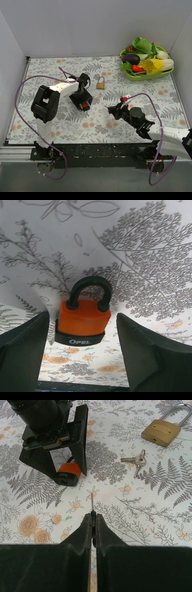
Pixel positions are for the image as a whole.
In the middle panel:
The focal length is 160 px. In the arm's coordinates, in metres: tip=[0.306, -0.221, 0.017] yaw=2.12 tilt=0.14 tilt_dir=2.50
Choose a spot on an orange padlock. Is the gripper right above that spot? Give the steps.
Orange padlock: at (83, 319)
Where the gripper would land: (82, 315)
Offset right in the image ≈ -0.001 m
Offset up in the image ≈ 0.019 m (measured in the arm's xy plane; from this camera angle, the point appears below the landing spot)
Image right, in the arm's axes = (cos(yaw), sin(yaw)) = (cos(2.12), sin(2.12)) = (-0.522, 0.853)
Image up, in the arm's axes = (-sin(yaw), cos(yaw)) = (-0.853, -0.522)
Move = offset right · image right + offset up · image up = -0.001 · (-0.522, 0.853) + 0.019 · (-0.853, -0.522) = (-0.016, -0.011) m
New position = tip + move = (0.306, -0.221) + (-0.016, -0.011) = (0.290, -0.232) m
Distance to move = √((-0.016)² + (-0.011)²) = 0.019 m
Lined up (within 0.02 m)? 0.019 < 0.02, so yes
